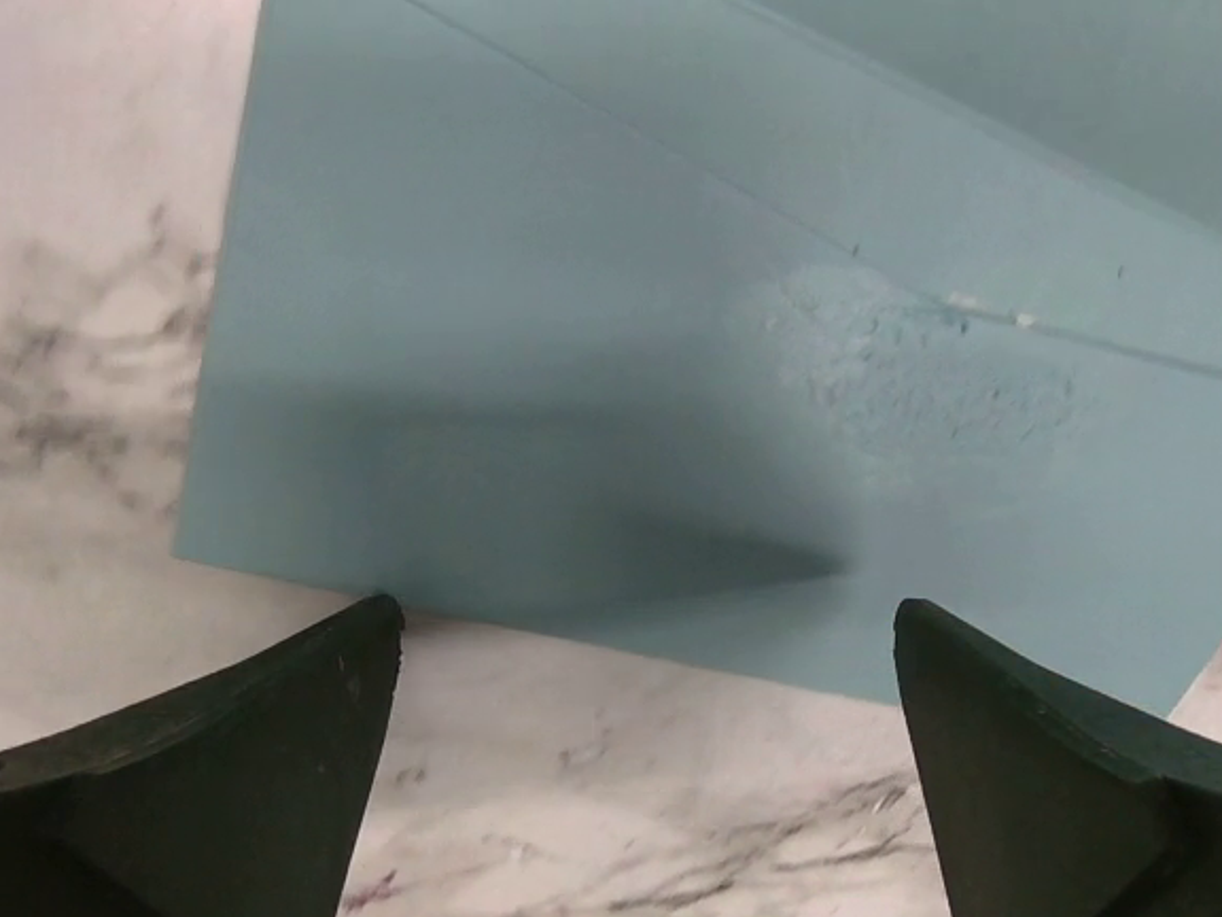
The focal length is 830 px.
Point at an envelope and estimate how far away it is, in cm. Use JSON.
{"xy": [646, 327], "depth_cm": 13.8}
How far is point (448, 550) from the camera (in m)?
0.149
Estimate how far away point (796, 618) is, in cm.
17.1
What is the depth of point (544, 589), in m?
0.156
